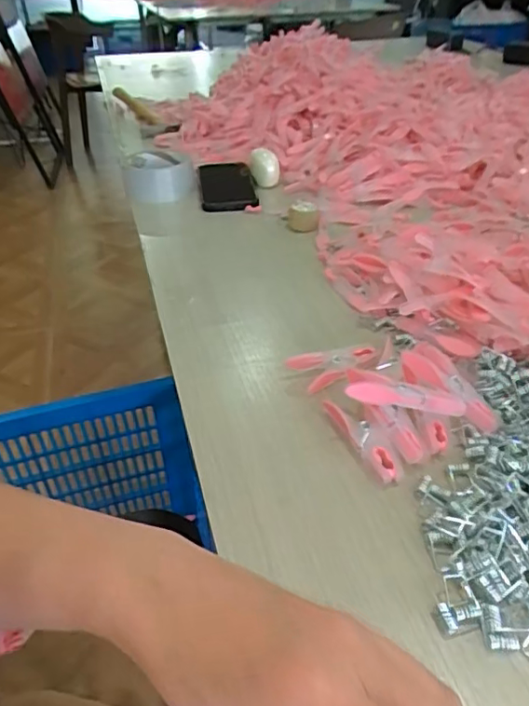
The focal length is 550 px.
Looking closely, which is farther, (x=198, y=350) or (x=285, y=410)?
(x=198, y=350)

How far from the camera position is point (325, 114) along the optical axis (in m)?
0.893

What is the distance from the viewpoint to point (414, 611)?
11.30 inches

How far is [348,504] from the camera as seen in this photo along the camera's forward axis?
343 millimetres

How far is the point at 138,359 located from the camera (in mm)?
1495

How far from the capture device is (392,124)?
0.849 m

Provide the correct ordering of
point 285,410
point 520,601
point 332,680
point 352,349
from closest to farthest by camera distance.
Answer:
point 332,680
point 520,601
point 285,410
point 352,349

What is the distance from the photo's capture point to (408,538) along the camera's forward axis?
32.1 cm

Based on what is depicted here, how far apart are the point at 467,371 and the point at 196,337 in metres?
0.226

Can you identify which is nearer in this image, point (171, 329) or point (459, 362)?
point (459, 362)

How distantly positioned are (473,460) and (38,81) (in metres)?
2.223

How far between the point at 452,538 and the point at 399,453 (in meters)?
0.067

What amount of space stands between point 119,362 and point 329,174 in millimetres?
919

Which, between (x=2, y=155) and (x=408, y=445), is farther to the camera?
(x=2, y=155)

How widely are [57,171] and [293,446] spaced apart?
1988 mm

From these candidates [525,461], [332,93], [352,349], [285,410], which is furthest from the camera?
[332,93]

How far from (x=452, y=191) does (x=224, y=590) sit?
0.664 meters

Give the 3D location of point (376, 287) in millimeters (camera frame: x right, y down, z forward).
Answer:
(107, -63, 531)

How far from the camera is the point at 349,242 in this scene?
2.009 feet

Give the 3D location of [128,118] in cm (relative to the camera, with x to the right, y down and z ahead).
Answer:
(-24.0, -41.3, 97.6)

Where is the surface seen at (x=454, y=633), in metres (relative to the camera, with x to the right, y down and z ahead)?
(0.095, 0.140, 0.277)

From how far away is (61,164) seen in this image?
81.39 inches

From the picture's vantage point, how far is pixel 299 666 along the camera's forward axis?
181 millimetres
